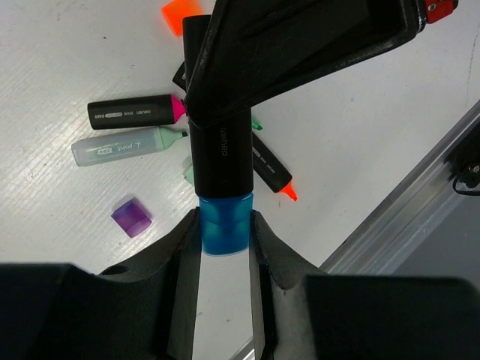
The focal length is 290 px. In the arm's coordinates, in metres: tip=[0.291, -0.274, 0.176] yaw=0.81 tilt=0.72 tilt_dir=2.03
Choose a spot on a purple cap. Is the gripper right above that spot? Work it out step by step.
Purple cap: pixel (130, 215)
Spot straight below the gripper: (227, 216)
Gap right in the picture ≈ -0.060 m
Gap up in the picture ≈ -0.046 m
Picture right, in the arm's axes = (cos(yaw), sin(yaw)) = (cos(0.81), sin(0.81)) = (0.689, 0.724)
Picture up, in the arm's axes = (-sin(yaw), cos(yaw)) = (-0.724, 0.689)
Move = gap right * picture right + gap up * picture up = -0.060 * (0.689, 0.724) + (-0.046) * (-0.724, 0.689) = (-0.008, -0.075) m
New position = tip + move = (0.291, -0.274) + (-0.008, -0.075) = (0.283, -0.349) m
Length of the move = sqrt((-0.008)^2 + (-0.075)^2) = 0.075 m
Lined up (within 0.02 m)? 0.075 >= 0.02, so no
